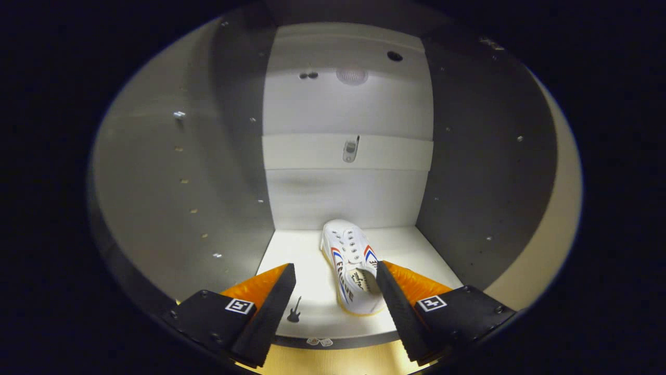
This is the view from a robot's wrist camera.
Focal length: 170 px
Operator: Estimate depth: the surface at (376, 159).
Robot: Around 31.4 centimeters
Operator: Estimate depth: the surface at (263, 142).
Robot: Around 29.2 centimeters
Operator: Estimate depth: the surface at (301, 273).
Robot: Around 24.4 centimeters
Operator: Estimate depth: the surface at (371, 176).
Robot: Around 32.8 centimeters
